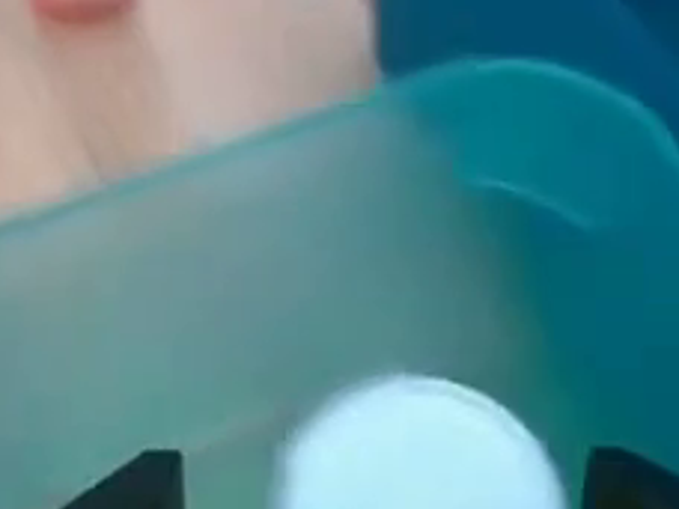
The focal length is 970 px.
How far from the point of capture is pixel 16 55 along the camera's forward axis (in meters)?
0.20

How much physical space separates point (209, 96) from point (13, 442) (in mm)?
80

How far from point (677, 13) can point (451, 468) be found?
0.520 ft

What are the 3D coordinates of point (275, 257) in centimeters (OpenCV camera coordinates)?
(-1.2, 0.1, 17.8)

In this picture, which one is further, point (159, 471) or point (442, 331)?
point (442, 331)

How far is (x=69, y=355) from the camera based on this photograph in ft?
0.54

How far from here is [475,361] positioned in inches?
6.76

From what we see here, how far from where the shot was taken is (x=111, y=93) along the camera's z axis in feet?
0.64

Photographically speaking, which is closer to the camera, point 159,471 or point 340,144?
point 159,471

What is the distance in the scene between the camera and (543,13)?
133 mm

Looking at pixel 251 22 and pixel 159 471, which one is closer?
pixel 159 471

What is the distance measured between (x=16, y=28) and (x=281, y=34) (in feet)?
0.18

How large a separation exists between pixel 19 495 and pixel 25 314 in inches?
1.30

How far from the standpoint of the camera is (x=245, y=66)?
0.20m

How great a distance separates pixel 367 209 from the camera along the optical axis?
0.19 metres

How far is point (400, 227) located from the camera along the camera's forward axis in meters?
0.18

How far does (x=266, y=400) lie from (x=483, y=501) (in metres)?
0.07

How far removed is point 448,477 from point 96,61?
13.2 cm

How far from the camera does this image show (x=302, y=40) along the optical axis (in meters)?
0.21

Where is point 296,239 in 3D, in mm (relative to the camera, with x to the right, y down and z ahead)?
(-8, -3, 181)

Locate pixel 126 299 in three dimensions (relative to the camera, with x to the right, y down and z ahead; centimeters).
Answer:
(-3.8, 0.8, 17.1)
